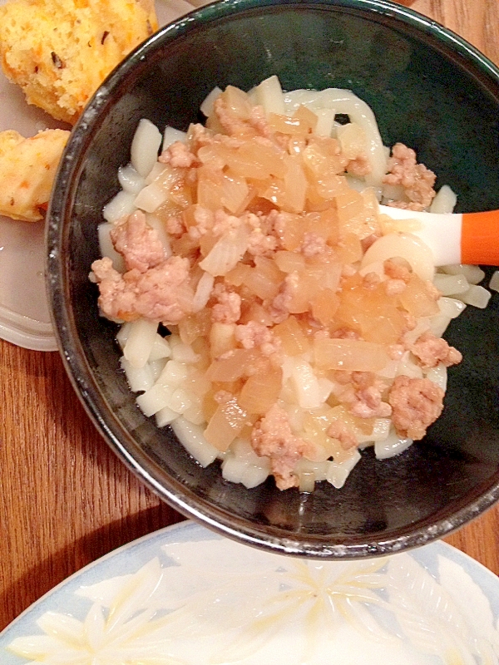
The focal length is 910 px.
The ground pork meat located at 145,291 is at a depth of 25 centimeters.
Measured in 3D, the distance from the ground pork meat located at 145,291 to the point at 476,454 is 11 centimeters.
The distance from the point at 413,401 to the point at 111,195 is 11 centimeters.
